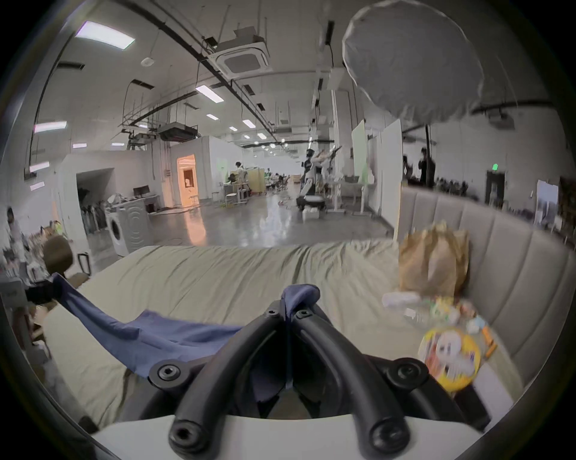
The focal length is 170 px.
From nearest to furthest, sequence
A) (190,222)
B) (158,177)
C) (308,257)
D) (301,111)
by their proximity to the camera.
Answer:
1. (308,257)
2. (190,222)
3. (158,177)
4. (301,111)

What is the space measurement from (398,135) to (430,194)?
6.613 ft

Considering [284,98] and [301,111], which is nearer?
[284,98]

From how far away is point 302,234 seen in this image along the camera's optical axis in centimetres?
263.1

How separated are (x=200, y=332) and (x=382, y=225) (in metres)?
3.035

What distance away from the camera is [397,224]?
0.926m

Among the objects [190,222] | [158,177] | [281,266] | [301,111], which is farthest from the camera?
[301,111]

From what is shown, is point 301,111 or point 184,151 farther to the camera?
point 301,111

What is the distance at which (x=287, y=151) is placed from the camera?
6.754 metres

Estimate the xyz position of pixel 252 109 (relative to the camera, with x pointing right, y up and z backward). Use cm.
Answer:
(-149.0, 504.1, -587.7)

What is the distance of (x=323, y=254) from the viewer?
86.8cm

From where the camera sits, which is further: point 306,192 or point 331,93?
point 331,93

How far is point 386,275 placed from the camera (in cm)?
61.6

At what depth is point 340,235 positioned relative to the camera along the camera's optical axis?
8.033 ft

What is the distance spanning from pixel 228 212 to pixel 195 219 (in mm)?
958

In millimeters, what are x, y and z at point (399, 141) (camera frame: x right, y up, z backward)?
(1606, 1288, -1904)

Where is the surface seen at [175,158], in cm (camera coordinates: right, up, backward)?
(-494.9, 315.5, -601.4)

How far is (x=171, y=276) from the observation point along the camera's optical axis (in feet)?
2.248

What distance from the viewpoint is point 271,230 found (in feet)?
9.674

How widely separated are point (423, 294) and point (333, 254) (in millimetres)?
488

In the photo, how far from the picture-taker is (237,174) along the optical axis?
620.1cm

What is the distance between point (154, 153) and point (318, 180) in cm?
694.1

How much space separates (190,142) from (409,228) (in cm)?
803.1
